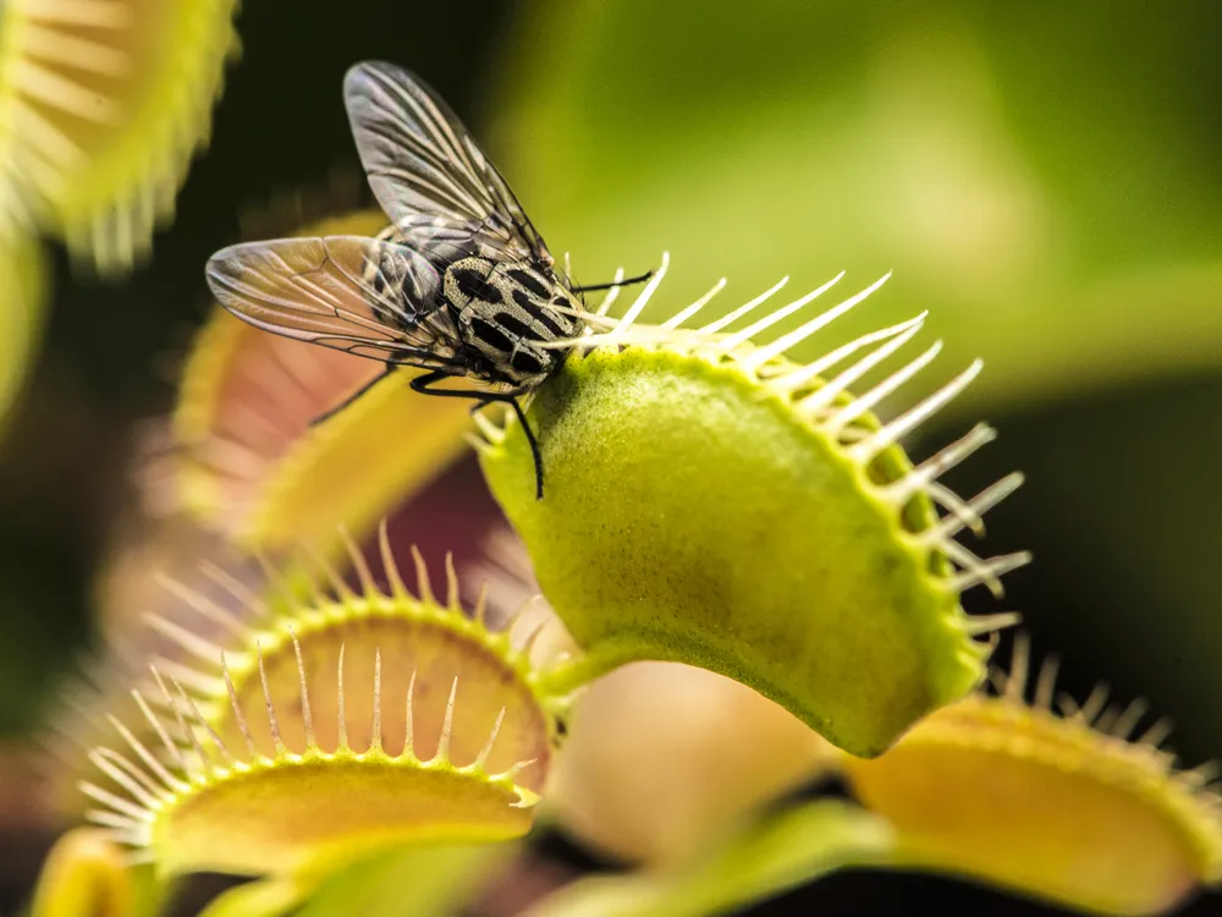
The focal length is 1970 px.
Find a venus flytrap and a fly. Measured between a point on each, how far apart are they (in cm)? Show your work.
Venus flytrap: at (752, 516), depth ≈ 5.2 cm
Fly: at (418, 264), depth ≈ 6.2 cm
Gap in the image plane ≈ 1.2 cm
Depth gap = 6.2 - 5.2 = 1.0 cm
Straight-line distance = sqrt(gap in the image plane^2 + depth gap^2) = sqrt(1.2^2 + 1.0^2) = 1.6 cm
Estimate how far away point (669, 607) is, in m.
0.056
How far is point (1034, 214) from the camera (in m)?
0.084
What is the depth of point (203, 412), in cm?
8.2
